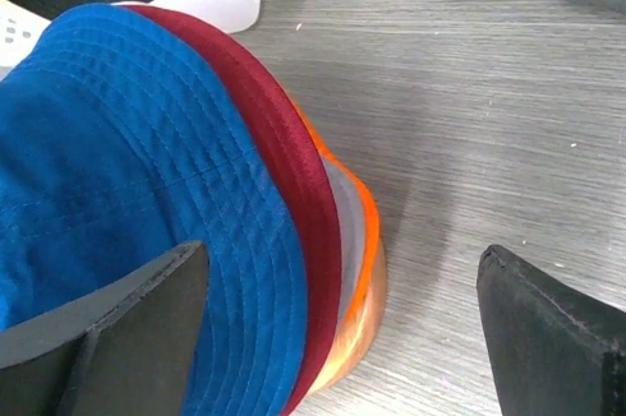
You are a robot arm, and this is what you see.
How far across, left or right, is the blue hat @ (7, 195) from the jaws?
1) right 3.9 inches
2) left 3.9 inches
2

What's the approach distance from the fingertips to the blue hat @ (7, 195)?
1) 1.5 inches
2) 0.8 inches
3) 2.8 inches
2

